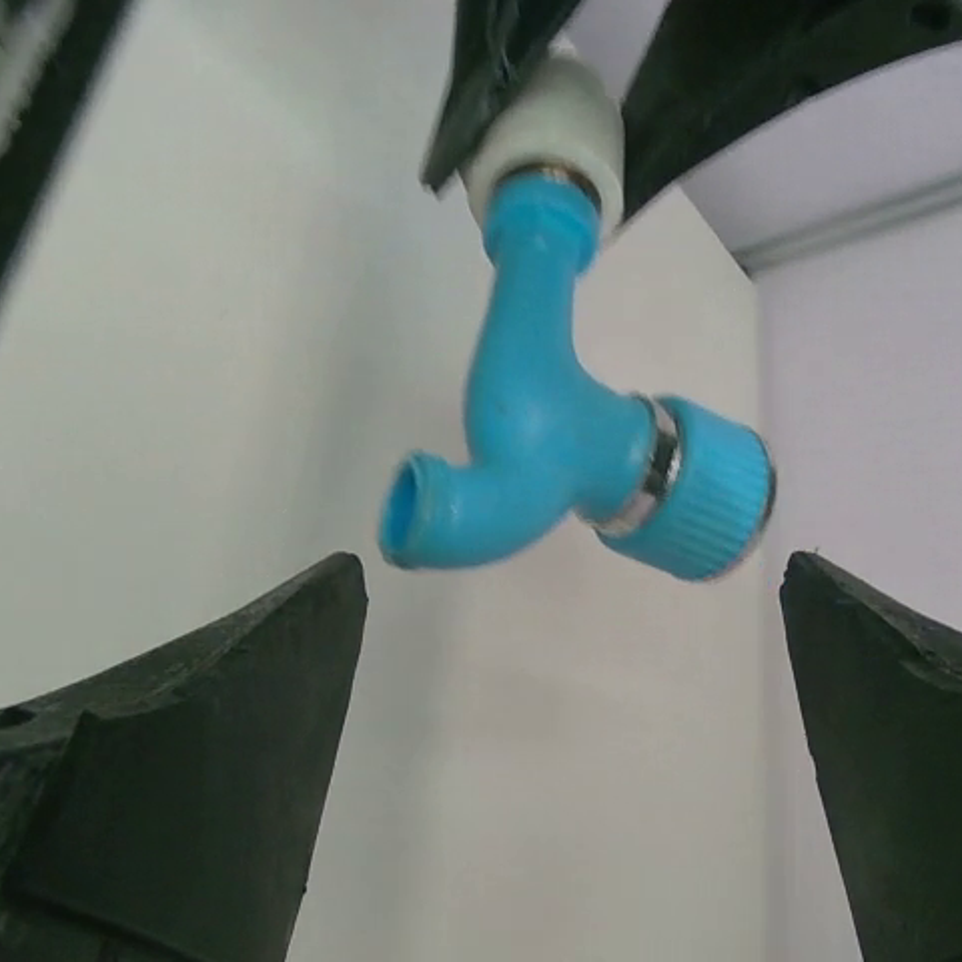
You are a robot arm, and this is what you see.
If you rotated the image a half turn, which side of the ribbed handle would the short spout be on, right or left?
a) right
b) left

a)

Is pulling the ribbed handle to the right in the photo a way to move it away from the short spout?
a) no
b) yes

b)

